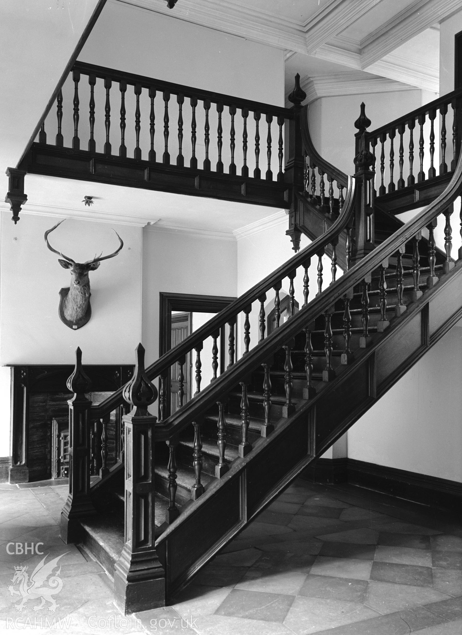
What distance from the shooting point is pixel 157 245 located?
817 cm

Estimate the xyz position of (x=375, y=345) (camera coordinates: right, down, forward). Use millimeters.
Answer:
(1083, 213, 4270)

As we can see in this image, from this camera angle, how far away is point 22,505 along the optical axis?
575 cm

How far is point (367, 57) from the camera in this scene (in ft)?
26.3

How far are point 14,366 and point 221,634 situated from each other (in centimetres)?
476

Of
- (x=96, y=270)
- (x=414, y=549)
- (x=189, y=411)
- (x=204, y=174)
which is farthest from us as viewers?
(x=96, y=270)

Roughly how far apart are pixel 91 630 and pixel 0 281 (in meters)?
4.88

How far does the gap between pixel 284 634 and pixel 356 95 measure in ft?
26.6

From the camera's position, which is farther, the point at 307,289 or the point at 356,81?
the point at 356,81

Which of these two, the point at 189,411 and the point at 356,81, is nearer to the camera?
the point at 189,411

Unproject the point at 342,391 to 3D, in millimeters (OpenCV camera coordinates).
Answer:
(814, 541, 4164)

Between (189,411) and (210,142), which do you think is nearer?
(189,411)

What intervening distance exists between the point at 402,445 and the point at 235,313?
2.87 meters

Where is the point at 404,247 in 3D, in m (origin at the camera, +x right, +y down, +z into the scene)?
(1.81, -0.72, 5.95)

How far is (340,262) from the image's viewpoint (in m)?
6.09

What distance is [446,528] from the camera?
501cm

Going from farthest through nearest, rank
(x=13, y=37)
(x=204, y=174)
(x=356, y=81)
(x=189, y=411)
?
(x=356, y=81) > (x=204, y=174) > (x=189, y=411) > (x=13, y=37)

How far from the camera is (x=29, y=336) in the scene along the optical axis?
7.12m

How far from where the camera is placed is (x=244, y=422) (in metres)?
3.77

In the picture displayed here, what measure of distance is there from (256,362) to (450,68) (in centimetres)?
528

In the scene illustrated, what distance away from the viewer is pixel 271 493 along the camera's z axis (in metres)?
3.85

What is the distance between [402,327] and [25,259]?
15.8 feet

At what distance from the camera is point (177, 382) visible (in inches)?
436
